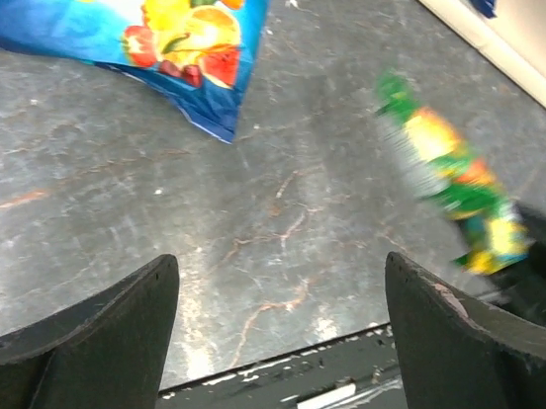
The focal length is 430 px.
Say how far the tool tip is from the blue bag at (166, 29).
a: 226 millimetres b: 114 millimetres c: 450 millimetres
a

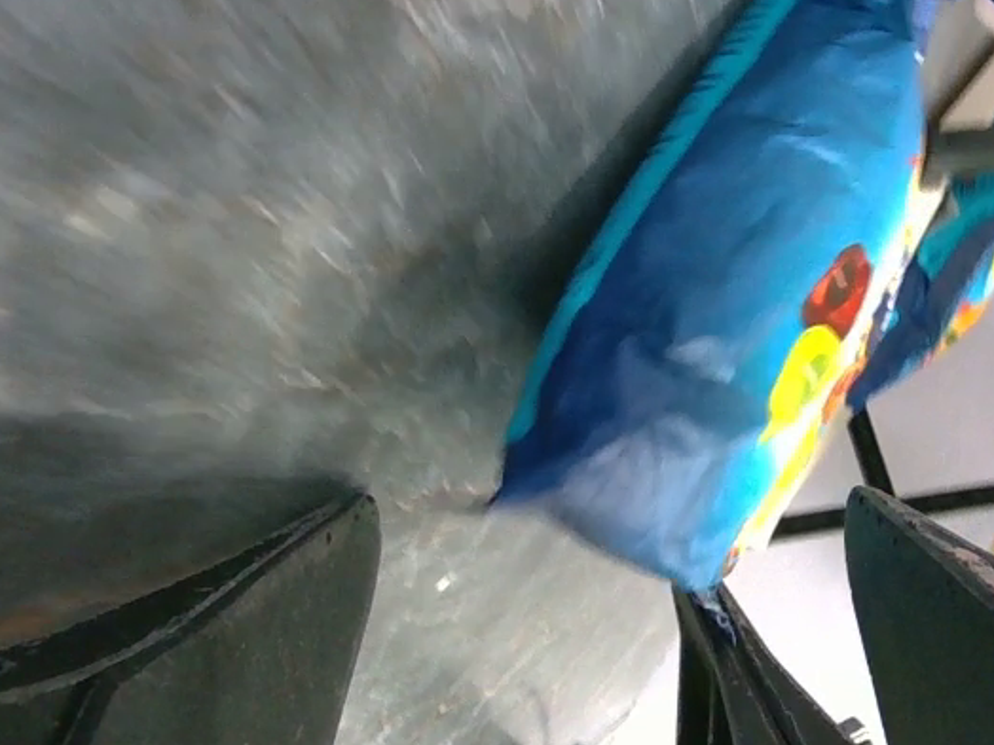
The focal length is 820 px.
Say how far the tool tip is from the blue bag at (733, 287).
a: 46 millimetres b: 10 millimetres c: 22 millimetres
a

